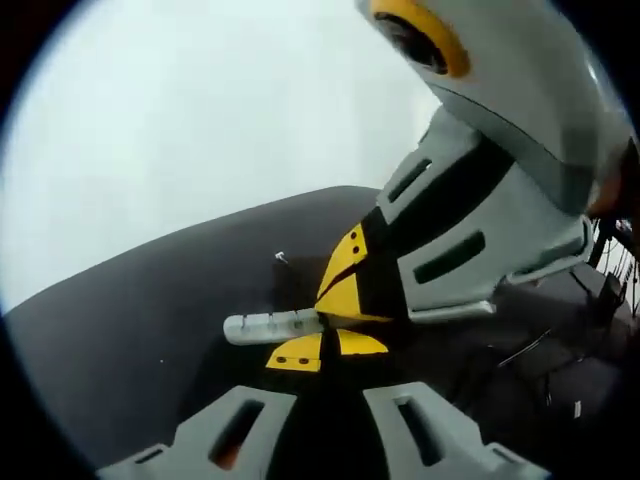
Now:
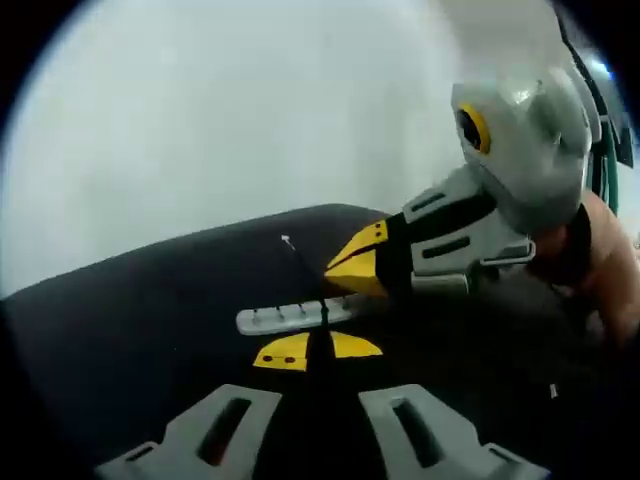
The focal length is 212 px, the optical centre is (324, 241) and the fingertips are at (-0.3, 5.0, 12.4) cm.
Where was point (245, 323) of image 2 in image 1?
[234, 331]
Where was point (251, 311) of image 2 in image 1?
[240, 317]
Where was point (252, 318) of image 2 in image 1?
[241, 326]
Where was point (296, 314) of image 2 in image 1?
[290, 322]
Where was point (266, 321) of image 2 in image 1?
[257, 330]
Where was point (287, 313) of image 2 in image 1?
[280, 321]
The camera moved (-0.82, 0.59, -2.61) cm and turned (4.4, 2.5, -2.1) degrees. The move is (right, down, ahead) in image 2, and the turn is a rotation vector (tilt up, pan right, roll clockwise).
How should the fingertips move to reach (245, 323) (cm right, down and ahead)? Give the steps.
Match in image 1: (234, 331)
Lens distortion: too large to triangulate
Depth by eye ~ 13.4 cm
Right of the camera ~ -5.6 cm
Down from the camera ~ 5.8 cm
Offset = (right, down, depth) - fingertips = (-5.6, 5.8, 13.4) - (-0.3, 5.0, 12.4) = (-5.3, 0.8, 1.0) cm
Would the fingertips close on that exact spot? no
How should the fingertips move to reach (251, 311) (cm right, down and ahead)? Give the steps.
Match in image 1: (240, 317)
Lens distortion: too large to triangulate
Depth by eye ~ 14.2 cm
Right of the camera ~ -5.3 cm
Down from the camera ~ 5.1 cm
Offset = (right, down, depth) - fingertips = (-5.3, 5.1, 14.2) - (-0.3, 5.0, 12.4) = (-5.0, 0.1, 1.8) cm
Would the fingertips close on that exact spot? no
